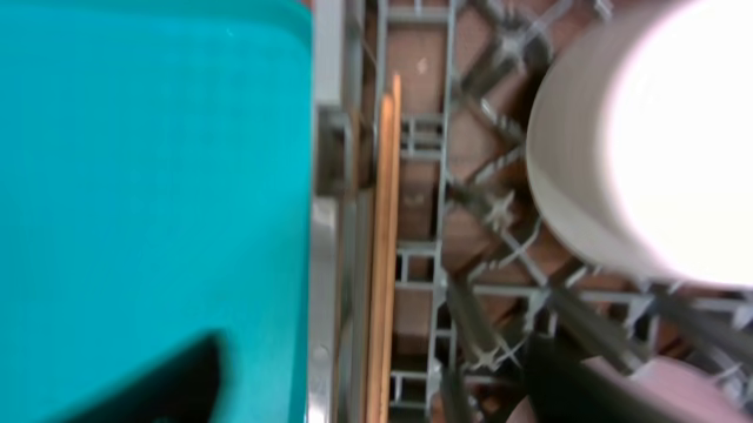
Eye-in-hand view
**L/R offset to the teal tray @ (155, 87) from the tips?
A. 0.130m to the right
B. 0.130m to the left**
B.

**To point directly at the teal tray @ (155, 87), which way does the arm need to shift in the wrist camera view, upward or downward?
A. down
B. up**
B.

**How far ahead along the tool axis is the teal tray @ (155, 87) from the TCP?
A. 0.080m
B. 0.162m
C. 0.230m
D. 0.114m**
B.

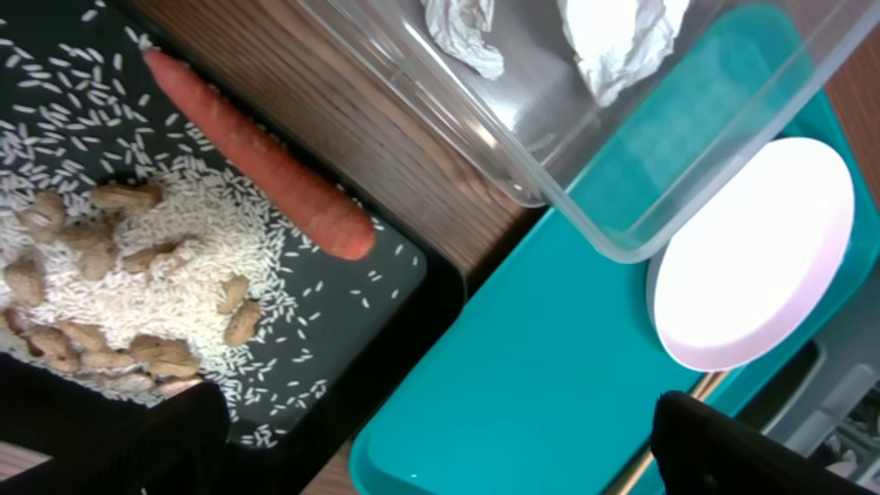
**L/R offset to the carrot @ (319, 208) from the tips?
A. 0.058m to the left
B. 0.058m to the right**
A.

**To point directly at the teal tray @ (514, 417), which way does the arm need to shift in the wrist camera view, upward or downward?
A. down
B. up**
A.

**How far ahead along the tool axis is the black tray @ (57, 413) from the TCP?
A. 0.065m
B. 0.095m**
B.

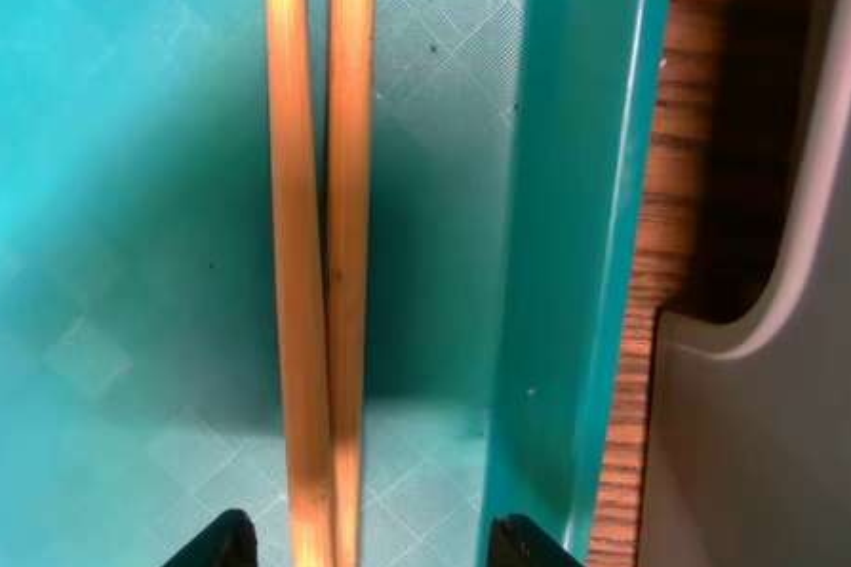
**L/R offset to the teal tray @ (23, 371) from the tips?
A. 0.064m to the right
B. 0.064m to the left**
B.

**To point directly at the teal tray @ (23, 371), which way does the arm need to shift in the wrist camera view, upward or downward?
A. down
B. up**
B.

**How far ahead along the tool axis is the teal tray @ (23, 371) from the TCP?
A. 0.038m
B. 0.026m**
B.

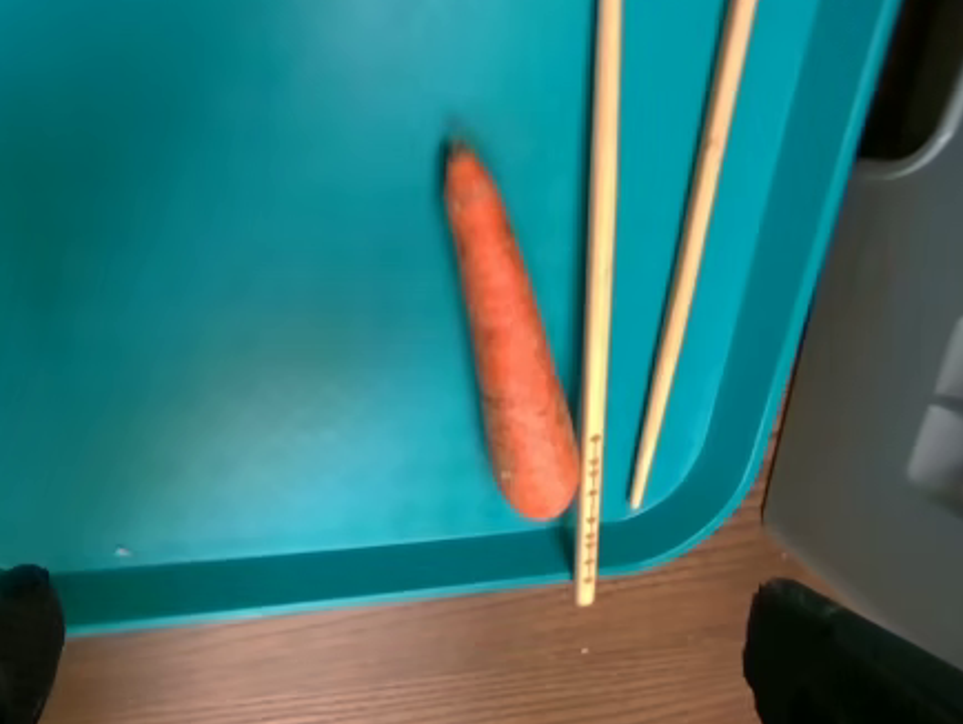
**L/R offset to the carrot @ (524, 403) from the tips?
A. 0.037m to the right
B. 0.037m to the left**
A.

**To point directly at the teal tray @ (80, 152), which way does the arm need to shift in the wrist camera view, upward or downward?
A. up
B. down**
A.

**How far ahead along the tool axis is the teal tray @ (80, 152) from the TCP?
A. 0.247m
B. 0.496m
C. 0.123m**
C.

